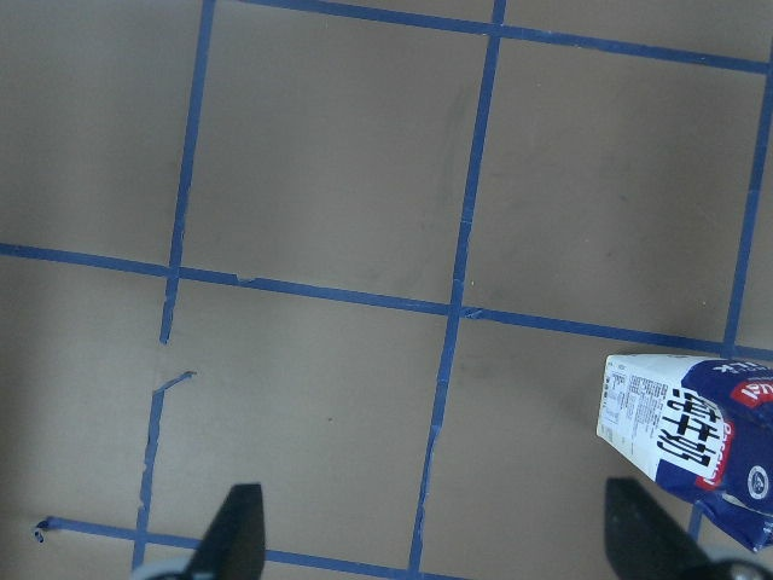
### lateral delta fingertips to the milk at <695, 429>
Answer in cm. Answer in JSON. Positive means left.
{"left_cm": -18.5}

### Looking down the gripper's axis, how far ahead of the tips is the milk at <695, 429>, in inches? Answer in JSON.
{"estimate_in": 7.7}

